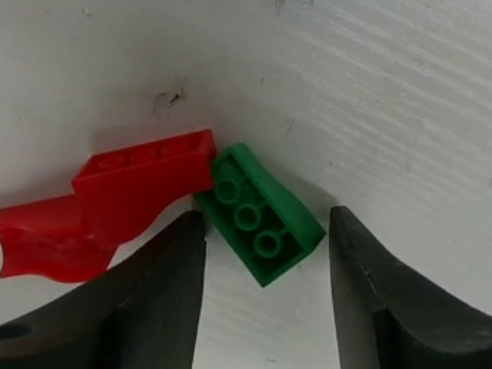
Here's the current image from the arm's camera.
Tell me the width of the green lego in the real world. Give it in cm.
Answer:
2 centimeters
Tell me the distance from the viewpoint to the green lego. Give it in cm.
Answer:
14 centimeters
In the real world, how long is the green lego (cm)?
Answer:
3 centimeters
